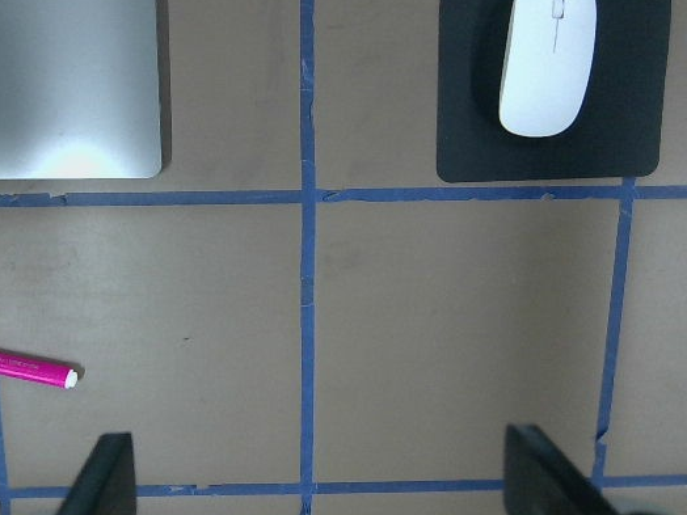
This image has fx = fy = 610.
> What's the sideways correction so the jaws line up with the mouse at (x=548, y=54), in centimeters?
17.5 right
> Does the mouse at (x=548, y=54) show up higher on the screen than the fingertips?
yes
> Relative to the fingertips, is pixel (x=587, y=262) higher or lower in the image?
higher
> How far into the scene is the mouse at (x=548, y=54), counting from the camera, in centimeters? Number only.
41.1
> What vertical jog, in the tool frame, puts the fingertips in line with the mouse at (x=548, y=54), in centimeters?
14.3 up
